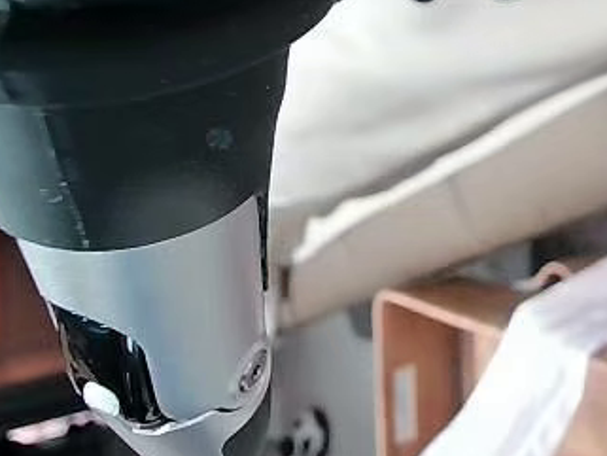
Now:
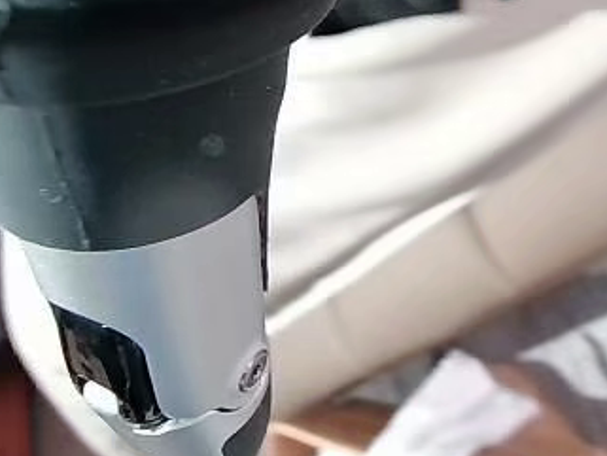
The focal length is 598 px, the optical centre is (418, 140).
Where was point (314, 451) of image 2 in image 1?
[424, 319]
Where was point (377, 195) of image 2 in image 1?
[546, 62]
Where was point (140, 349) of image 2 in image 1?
on the gripper
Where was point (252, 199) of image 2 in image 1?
on the gripper
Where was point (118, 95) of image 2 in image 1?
on the gripper
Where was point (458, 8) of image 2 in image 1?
out of view
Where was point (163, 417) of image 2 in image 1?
on the gripper
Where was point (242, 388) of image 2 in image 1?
on the gripper
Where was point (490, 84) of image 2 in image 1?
out of view
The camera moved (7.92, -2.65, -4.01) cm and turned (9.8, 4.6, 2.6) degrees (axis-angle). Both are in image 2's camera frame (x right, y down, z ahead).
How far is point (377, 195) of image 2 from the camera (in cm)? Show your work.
Match in image 1: (546, 62)
Lens distortion: small
Corrected for the turn = (546, 62) rotated by (-9.8, -4.6, -2.6) degrees = (494, 161)
Shift in x = 494 - 377 = 117 px
Pixels from centre = 494 - 418 = 76 px
Depth = (focal length · move right - pixels from centre · move ahead) / shift = (598 · 7.92 - 76 · (-4.01)) / 117 = (4736.16 - (-304.76)) / 117 = 5040.92 / 117 = 43.1 cm
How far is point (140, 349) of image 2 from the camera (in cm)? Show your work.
Match in image 1: it moves with the camera, so can't triangulate
Estimated depth ≈ 7.0 cm
